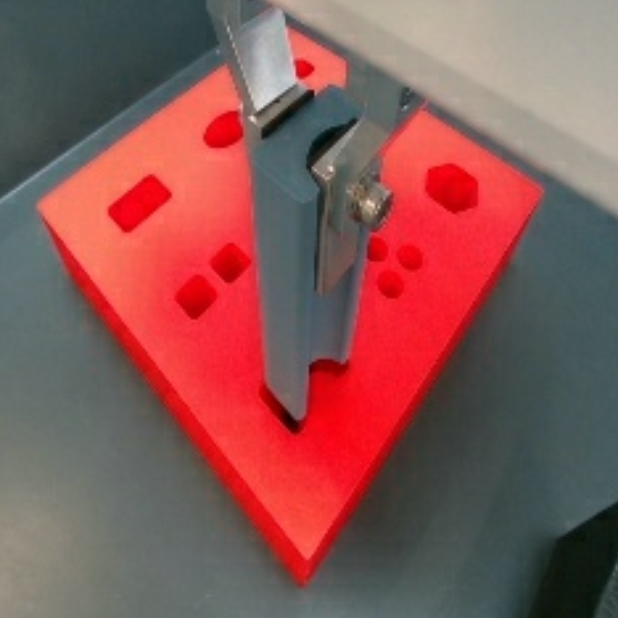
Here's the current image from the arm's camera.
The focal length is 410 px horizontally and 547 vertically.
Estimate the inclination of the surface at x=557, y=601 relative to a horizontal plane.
90°
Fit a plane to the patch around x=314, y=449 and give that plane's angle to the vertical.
88°
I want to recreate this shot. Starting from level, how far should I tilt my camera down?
52°
